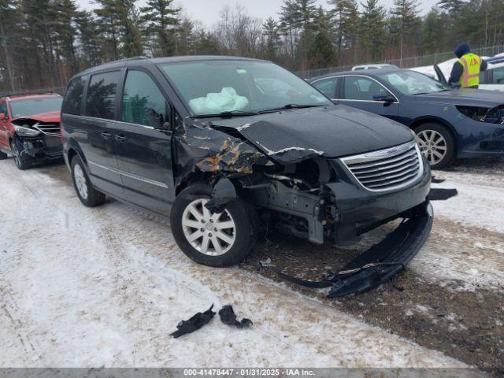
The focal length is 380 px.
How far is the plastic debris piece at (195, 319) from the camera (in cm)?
260.0
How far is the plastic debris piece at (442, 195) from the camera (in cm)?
437.1
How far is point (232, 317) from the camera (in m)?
2.625
